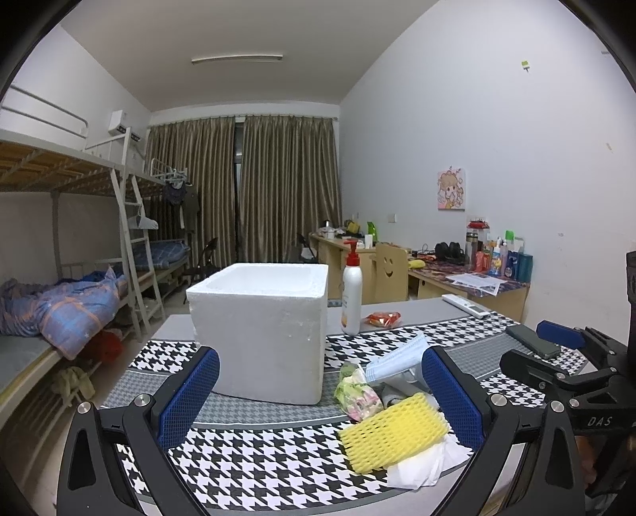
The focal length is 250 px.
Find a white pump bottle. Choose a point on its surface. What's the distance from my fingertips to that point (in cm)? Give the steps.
Where the fingertips would meet: at (319, 340), depth ~ 13.1 cm
White pump bottle: at (352, 294), depth ~ 49.5 cm
Forward = object depth - fingertip depth = 49.5 - 13.1 = 36.4 cm
Right of the fingertips ~ 6.6 cm
Down from the fingertips ~ 0.2 cm
Straight-line distance = sqrt(forward**2 + right**2 + down**2) = sqrt(36.4**2 + 6.6**2 + 0.2**2) = 37.0 cm
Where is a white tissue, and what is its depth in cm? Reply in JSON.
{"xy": [421, 464], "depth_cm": 18.2}
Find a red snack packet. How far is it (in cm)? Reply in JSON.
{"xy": [384, 318], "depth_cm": 55.0}
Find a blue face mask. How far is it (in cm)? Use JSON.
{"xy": [398, 359], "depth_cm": 29.1}
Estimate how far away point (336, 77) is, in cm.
271.3
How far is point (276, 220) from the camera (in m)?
3.823
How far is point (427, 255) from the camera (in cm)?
157.7
